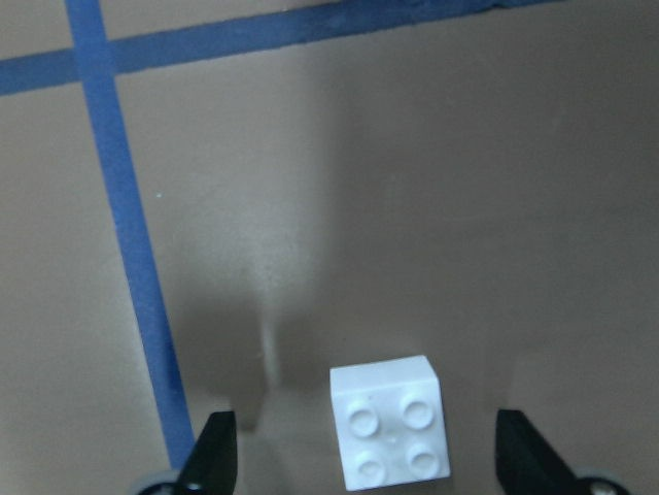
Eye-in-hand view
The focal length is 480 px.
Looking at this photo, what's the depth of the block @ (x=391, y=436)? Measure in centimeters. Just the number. 14.6
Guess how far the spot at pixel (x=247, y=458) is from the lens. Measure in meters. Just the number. 0.165
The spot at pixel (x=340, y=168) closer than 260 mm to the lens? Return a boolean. true
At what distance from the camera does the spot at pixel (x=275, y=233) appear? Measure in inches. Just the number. 6.1
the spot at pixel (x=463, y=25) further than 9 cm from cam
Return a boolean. true
